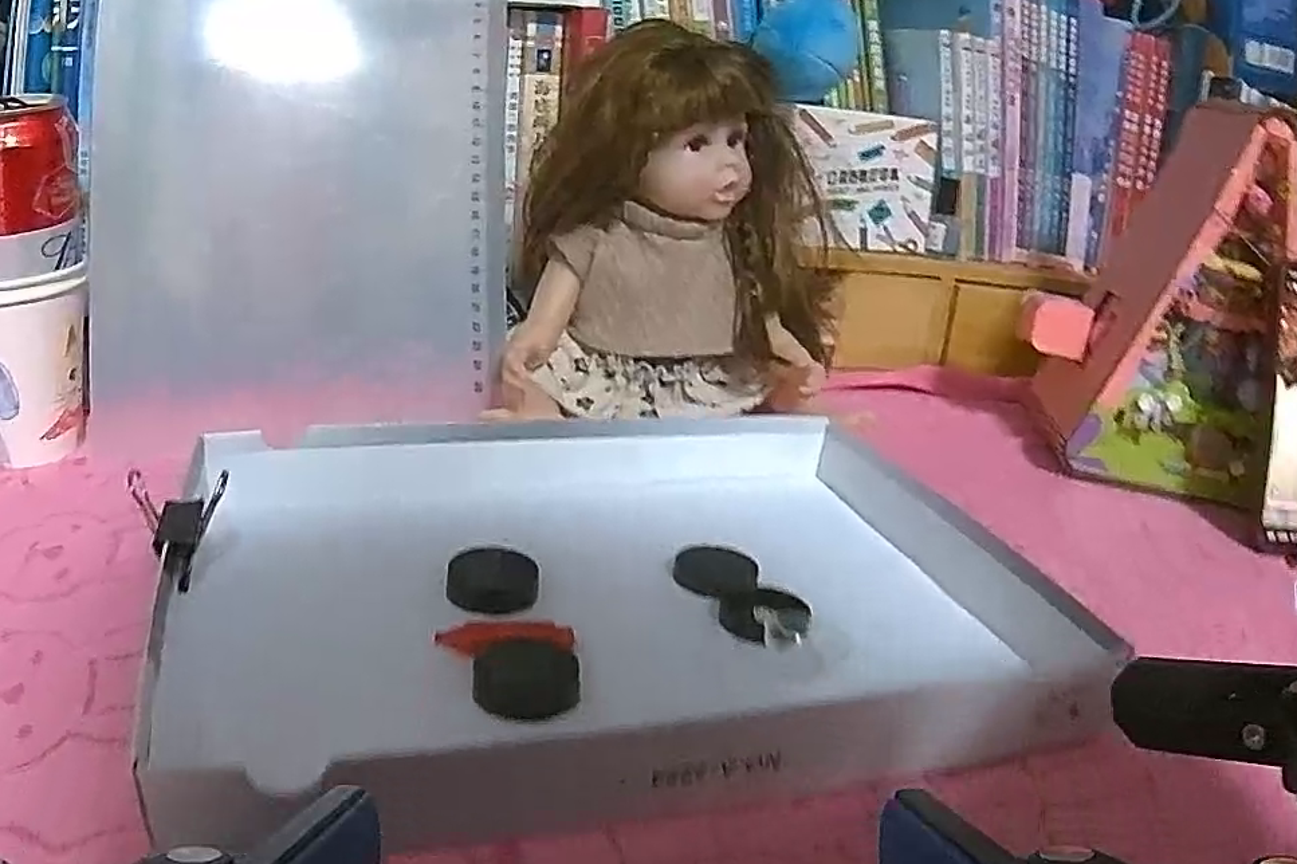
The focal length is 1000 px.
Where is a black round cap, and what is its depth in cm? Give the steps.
Pixel: (488, 578)
Opposite edges: (445, 580), (538, 580)
Apparent span = 538 − 445 = 93 px
Physical span ≈ 3.3 cm
Depth = focal length × physical span ÷ apparent span = 1000 × 3.3 ÷ 93 = 35.5 cm
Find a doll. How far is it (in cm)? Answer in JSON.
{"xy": [667, 203], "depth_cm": 50.6}
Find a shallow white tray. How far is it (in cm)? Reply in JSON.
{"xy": [294, 675], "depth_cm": 30.1}
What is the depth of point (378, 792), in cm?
23.0
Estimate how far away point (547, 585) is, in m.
0.373
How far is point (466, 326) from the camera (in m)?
0.508
